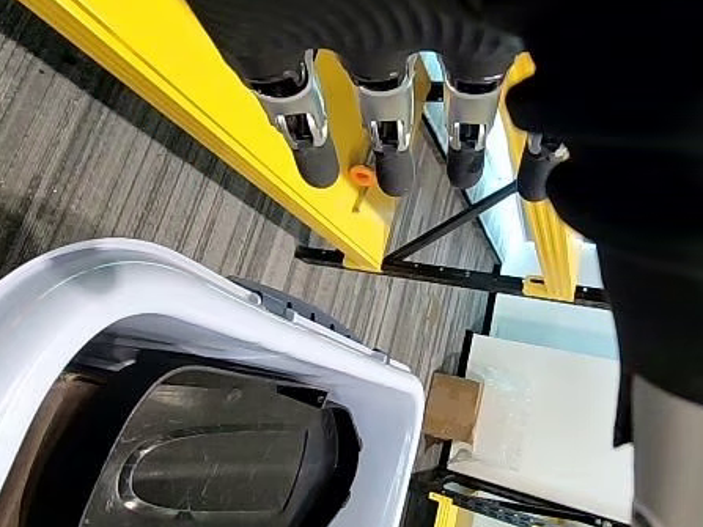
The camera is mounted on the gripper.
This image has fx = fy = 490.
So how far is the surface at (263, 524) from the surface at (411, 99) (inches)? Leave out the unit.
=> 14.4
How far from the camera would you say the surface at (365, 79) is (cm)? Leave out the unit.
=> 13.4
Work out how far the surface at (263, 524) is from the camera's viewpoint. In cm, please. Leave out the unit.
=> 39.9
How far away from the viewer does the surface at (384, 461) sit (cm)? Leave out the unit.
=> 46.4
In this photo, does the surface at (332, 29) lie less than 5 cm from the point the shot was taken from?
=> no
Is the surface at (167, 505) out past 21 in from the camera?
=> no
